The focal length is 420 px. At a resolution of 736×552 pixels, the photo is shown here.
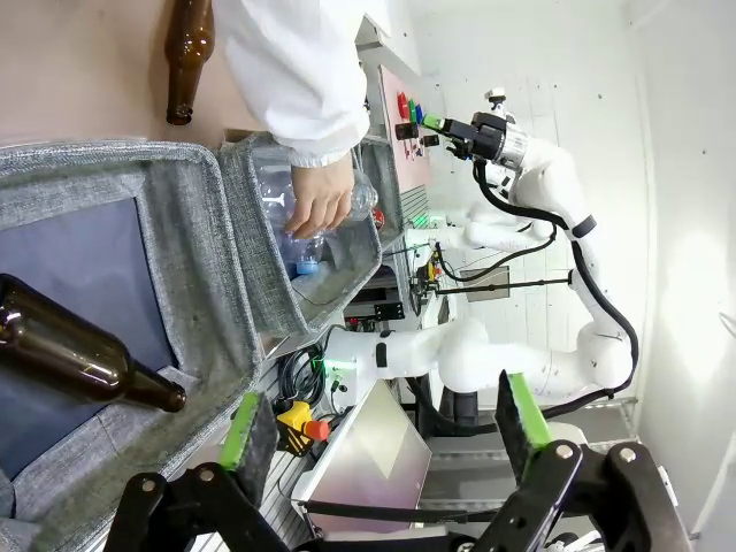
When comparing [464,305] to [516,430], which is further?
[464,305]

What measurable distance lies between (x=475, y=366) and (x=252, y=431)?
800 mm

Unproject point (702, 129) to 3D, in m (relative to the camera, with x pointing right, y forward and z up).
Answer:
(2.032, 1.819, 0.934)

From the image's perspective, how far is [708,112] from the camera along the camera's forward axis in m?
1.677

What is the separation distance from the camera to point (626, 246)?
3.081 metres

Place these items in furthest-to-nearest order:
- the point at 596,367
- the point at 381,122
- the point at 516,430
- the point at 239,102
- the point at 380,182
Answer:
the point at 381,122
the point at 380,182
the point at 596,367
the point at 239,102
the point at 516,430

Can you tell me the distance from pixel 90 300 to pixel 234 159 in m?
0.187

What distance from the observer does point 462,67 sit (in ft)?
9.425

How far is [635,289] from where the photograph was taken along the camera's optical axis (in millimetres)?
3198

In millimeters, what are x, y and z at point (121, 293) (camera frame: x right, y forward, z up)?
(-210, 310, -10)

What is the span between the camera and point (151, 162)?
0.329 metres

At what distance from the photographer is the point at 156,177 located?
333 millimetres

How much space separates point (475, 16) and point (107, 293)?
10.845 feet

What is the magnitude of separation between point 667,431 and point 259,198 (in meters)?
3.924

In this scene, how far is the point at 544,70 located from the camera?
2.709 metres

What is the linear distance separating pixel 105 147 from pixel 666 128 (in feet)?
10.829

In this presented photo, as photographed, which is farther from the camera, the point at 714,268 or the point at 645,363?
the point at 645,363

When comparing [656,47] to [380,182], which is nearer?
[380,182]

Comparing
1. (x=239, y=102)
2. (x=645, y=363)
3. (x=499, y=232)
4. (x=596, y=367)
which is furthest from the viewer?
(x=645, y=363)

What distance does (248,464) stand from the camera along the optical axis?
0.358 feet

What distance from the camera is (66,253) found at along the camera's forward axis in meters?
0.256

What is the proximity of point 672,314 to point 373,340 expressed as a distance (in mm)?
3042

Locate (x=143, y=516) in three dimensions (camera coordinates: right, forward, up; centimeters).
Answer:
(-5.3, 7.7, -5.5)
